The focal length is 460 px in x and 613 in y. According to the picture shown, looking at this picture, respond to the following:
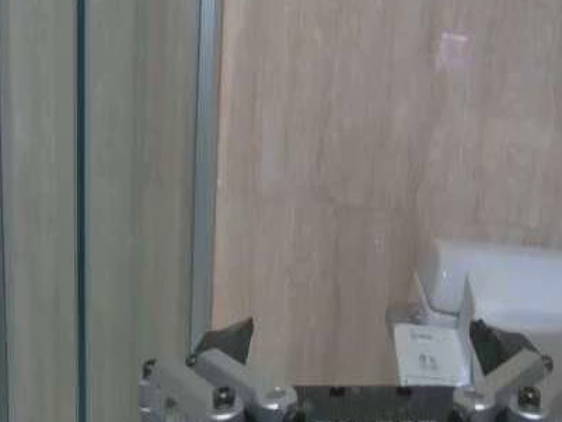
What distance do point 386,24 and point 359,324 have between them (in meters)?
0.410

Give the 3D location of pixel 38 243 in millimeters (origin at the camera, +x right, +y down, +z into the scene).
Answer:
(-218, 22, 449)

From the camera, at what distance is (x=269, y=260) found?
0.844 metres

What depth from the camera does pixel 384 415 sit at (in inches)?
5.13

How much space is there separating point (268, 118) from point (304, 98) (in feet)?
0.230

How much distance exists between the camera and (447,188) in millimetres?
789

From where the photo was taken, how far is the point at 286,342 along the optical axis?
857mm

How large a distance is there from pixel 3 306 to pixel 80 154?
4.70 inches

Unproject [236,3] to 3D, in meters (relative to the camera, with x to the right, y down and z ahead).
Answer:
(-0.076, -0.272, 0.803)

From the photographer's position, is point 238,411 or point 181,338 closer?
point 238,411

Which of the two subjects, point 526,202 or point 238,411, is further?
point 526,202

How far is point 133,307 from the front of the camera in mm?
654

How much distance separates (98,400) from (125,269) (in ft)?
0.394

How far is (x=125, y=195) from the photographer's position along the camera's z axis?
0.595 m

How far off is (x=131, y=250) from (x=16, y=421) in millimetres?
203

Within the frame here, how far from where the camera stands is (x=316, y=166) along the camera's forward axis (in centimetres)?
81.3

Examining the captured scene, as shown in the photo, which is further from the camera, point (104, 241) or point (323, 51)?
point (323, 51)

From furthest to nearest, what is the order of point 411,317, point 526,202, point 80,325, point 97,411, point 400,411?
point 526,202 > point 411,317 > point 97,411 > point 80,325 > point 400,411

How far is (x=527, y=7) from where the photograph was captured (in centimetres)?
72.0

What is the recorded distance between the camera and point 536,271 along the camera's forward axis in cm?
59.9

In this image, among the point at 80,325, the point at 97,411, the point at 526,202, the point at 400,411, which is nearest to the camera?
the point at 400,411

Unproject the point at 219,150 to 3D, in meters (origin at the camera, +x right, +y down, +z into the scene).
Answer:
(-0.107, -0.081, 0.836)

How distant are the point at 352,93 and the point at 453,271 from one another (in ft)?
0.966
